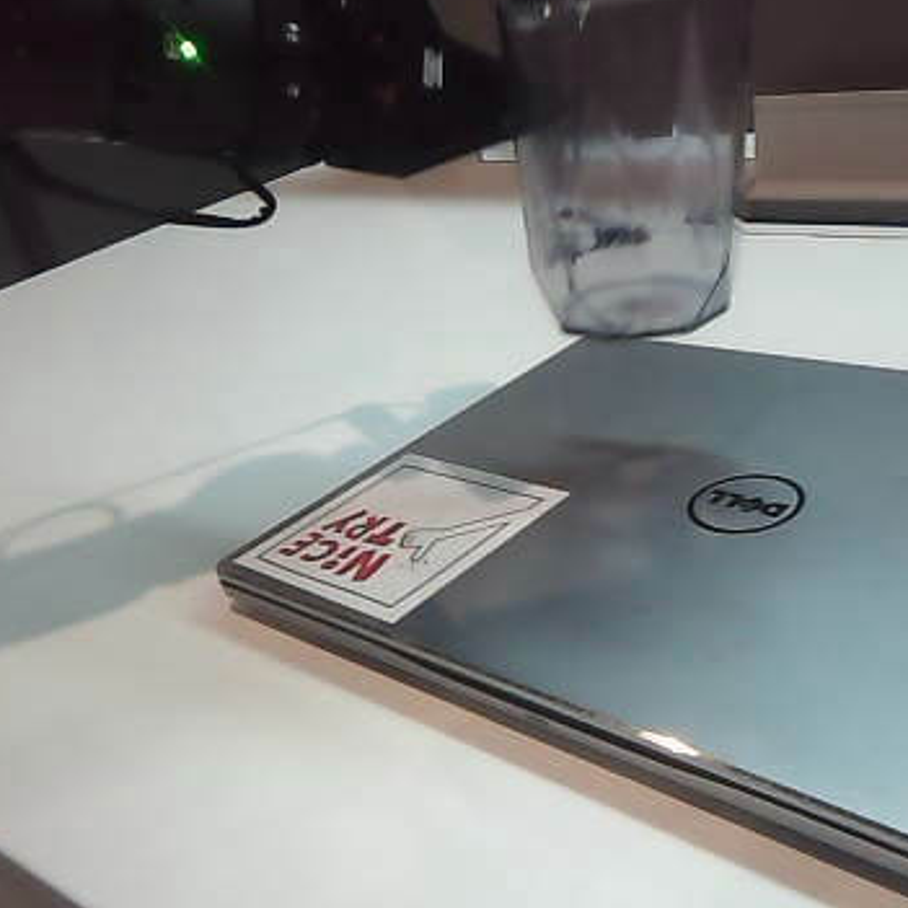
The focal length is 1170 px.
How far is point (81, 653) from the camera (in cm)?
43.8
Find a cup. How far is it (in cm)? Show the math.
Location: (627, 63)
Opposite edges: (521, 163), (742, 143)
Apparent size = sqrt((742 - 521)^2 + (163 - 143)^2) = 222 px
Physical size ≈ 7.1 cm
Distance = focal length * physical size / apparent size = 1170 * 7.1 / 222 = 37.4 cm
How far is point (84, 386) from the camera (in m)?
0.70
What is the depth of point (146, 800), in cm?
35.7
